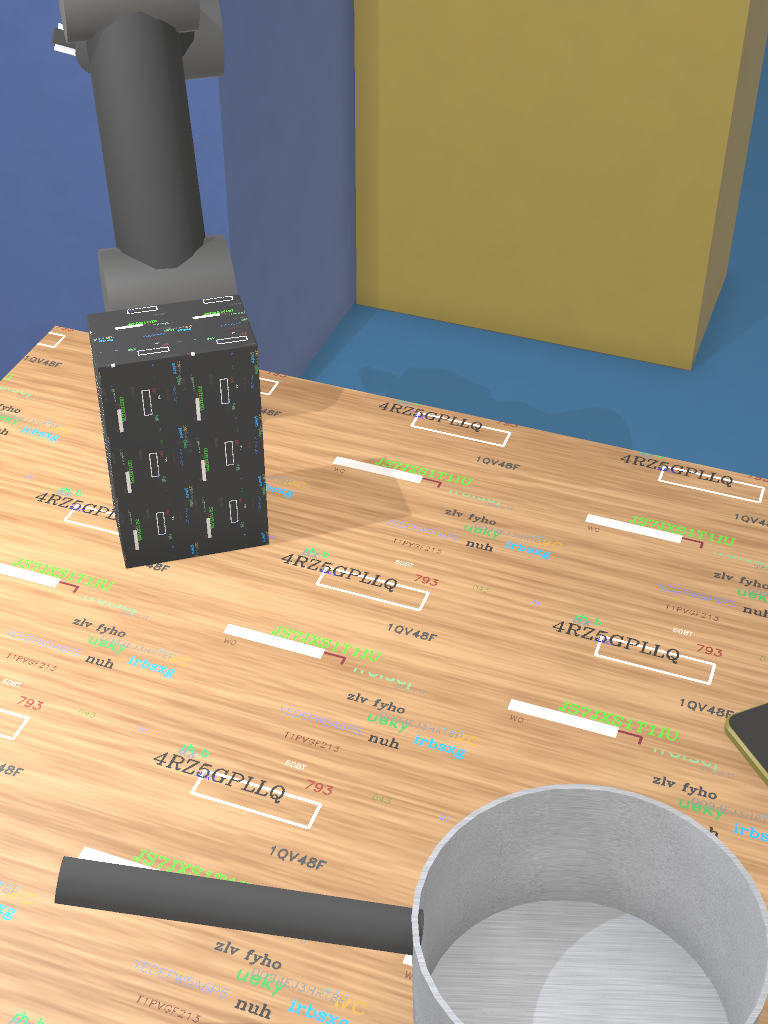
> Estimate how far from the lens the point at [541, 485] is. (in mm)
1119
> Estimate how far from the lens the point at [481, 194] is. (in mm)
2283
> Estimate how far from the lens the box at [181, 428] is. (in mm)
983
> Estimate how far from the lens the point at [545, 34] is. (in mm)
2096
